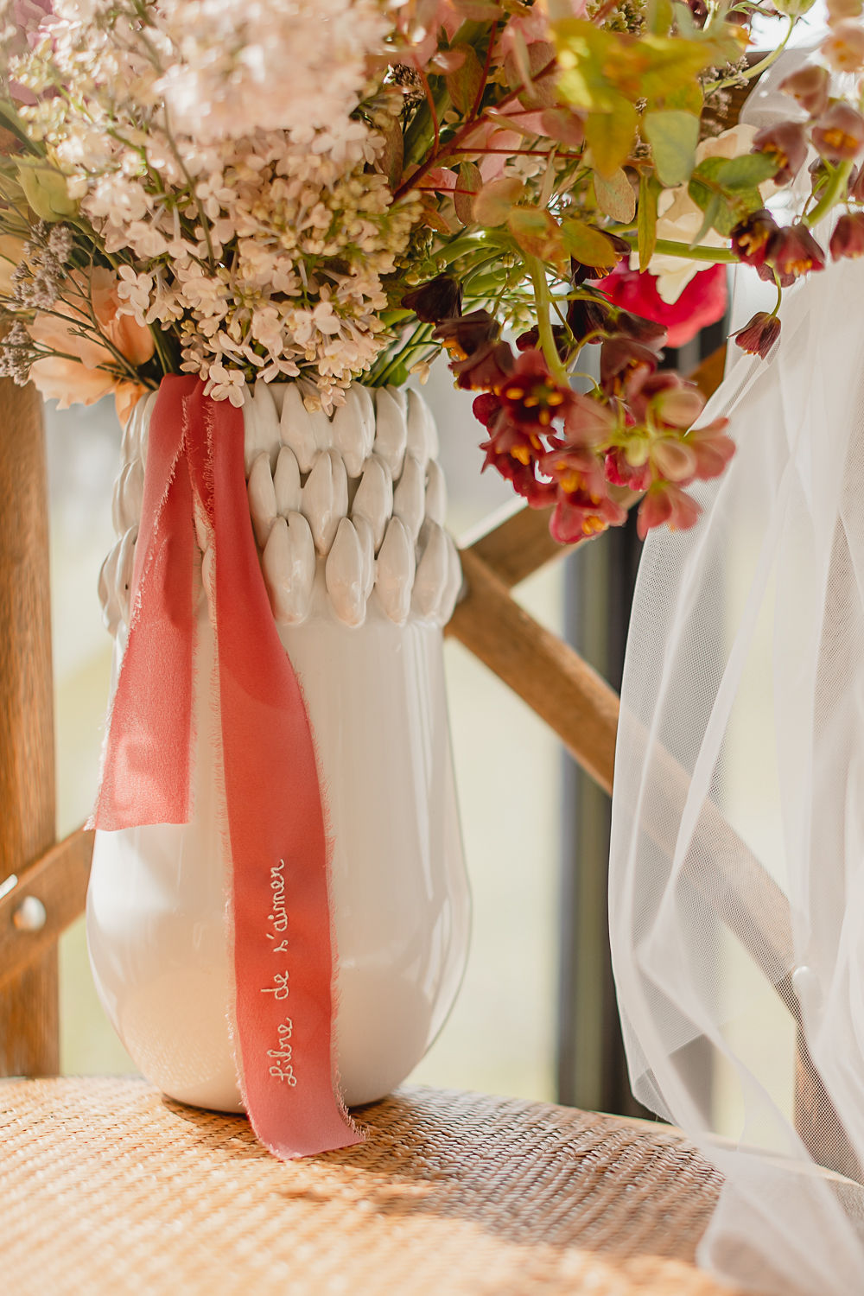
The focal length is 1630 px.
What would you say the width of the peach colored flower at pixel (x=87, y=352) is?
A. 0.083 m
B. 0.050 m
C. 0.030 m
B. 0.050 m
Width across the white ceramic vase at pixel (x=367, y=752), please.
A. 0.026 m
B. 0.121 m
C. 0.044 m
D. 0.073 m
B. 0.121 m
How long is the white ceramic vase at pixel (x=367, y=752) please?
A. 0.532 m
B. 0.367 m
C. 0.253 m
C. 0.253 m
